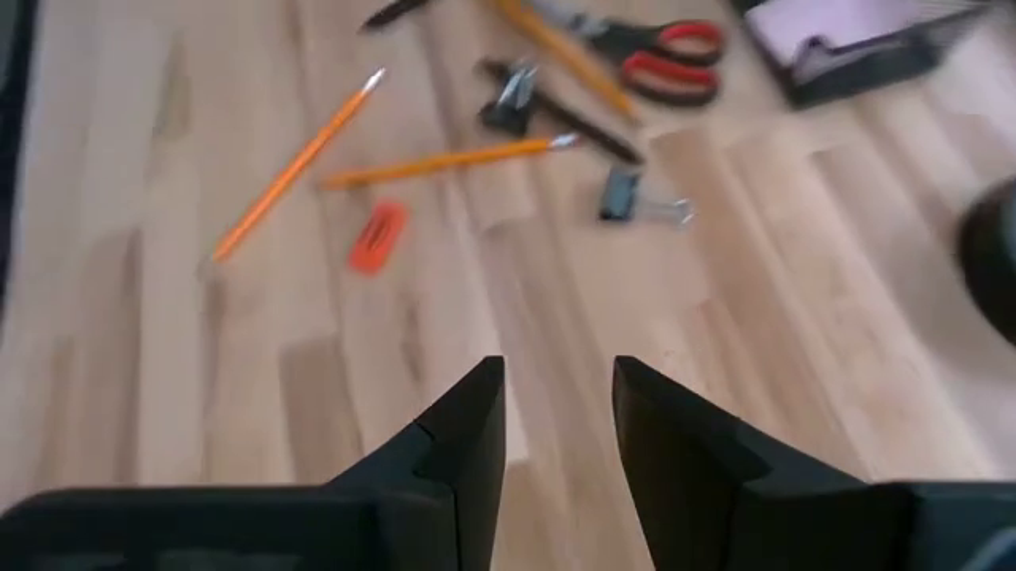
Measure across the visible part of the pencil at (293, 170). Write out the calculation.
Real span ≈ 18.0 cm
Edges: (213, 260), (383, 69)
Span in pixels = √((383 - 213)² + (260 - 69)²) = 256 px
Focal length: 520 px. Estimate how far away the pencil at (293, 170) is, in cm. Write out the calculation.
Depth = focal length × real span / span in pixels = 520 × 18.0 / 256 = 36.6 cm
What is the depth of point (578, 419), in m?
0.282
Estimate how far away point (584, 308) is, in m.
0.304
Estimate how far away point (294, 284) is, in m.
0.325
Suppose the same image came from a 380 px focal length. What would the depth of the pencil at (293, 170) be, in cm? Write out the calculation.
Depth = focal length × real span / span in pixels = 380 × 18.0 / 256 = 26.7 cm
